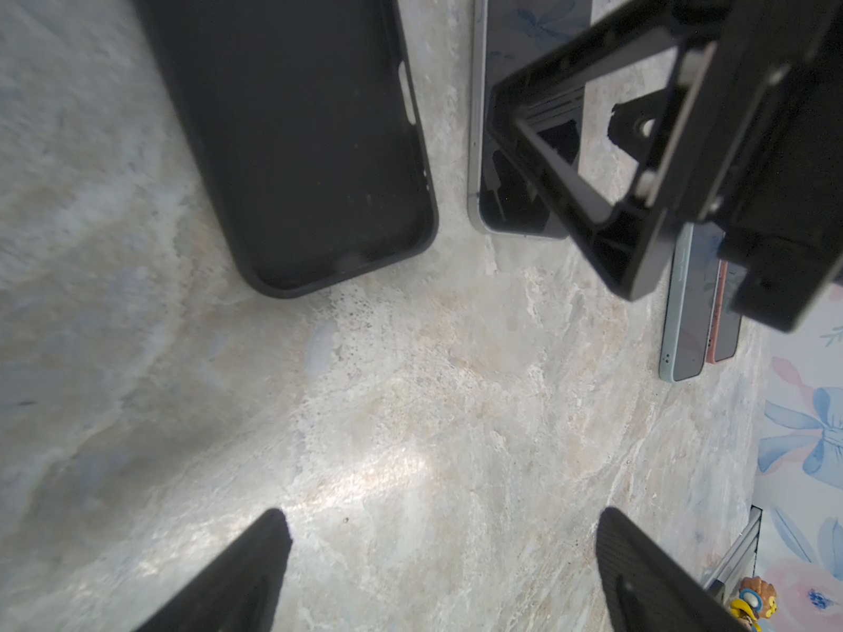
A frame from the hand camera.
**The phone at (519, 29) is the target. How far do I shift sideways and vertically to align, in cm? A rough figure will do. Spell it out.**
Four centimetres to the right and thirteen centimetres up

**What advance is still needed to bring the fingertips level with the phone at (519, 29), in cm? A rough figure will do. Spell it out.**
Fourteen centimetres

